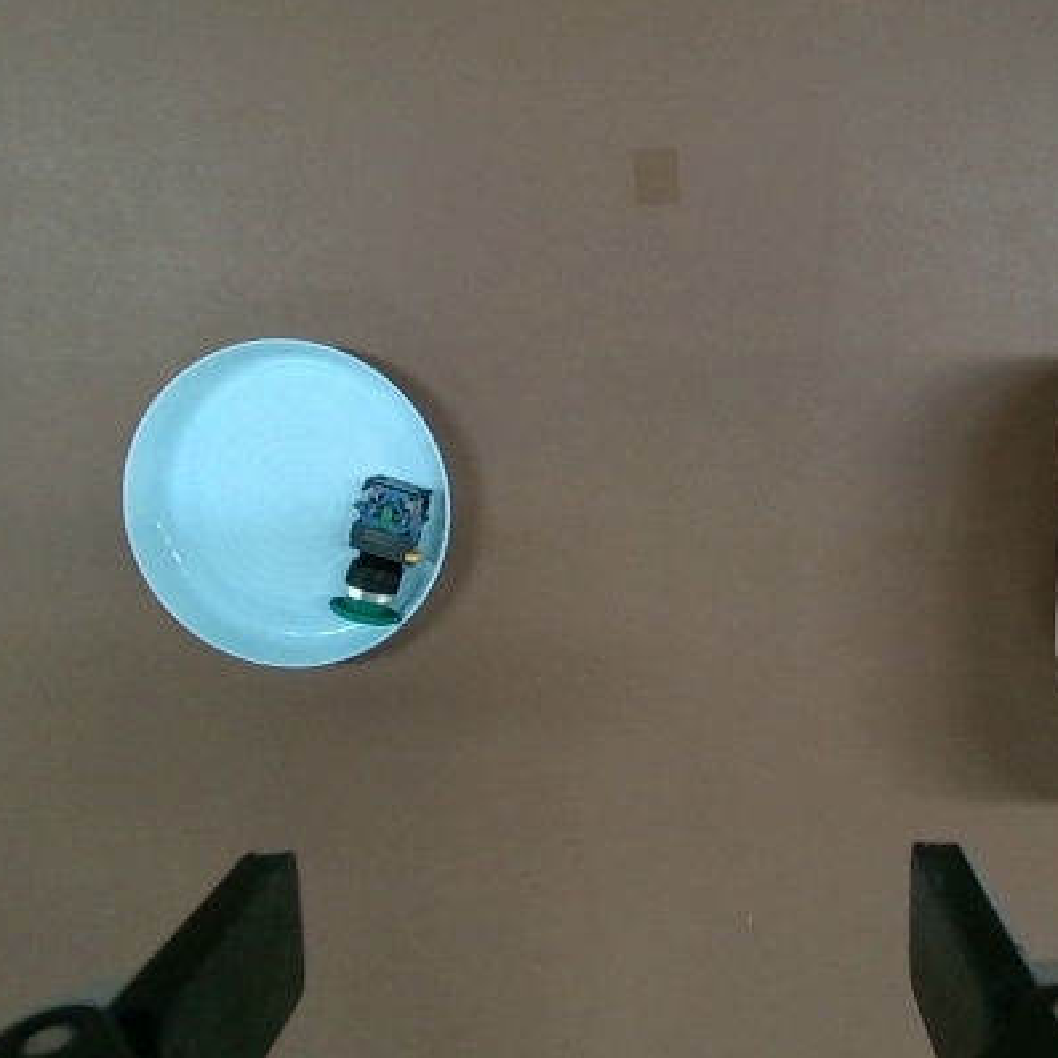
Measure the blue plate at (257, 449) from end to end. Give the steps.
Actual size ≈ 18.2 cm
Endpoints: (123, 502), (449, 502)
Size in pixels = 449 - 123 = 326 px
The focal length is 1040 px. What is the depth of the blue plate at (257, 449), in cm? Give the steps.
Distance = focal length * actual size / size in pixels = 1040 * 18.2 / 326 = 58.1 cm
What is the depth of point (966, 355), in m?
0.568
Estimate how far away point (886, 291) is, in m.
0.565
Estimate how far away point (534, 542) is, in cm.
58.8
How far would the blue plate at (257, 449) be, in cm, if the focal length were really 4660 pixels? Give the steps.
Distance = focal length * actual size / size in pixels = 4660 * 18.2 / 326 = 260.2 cm
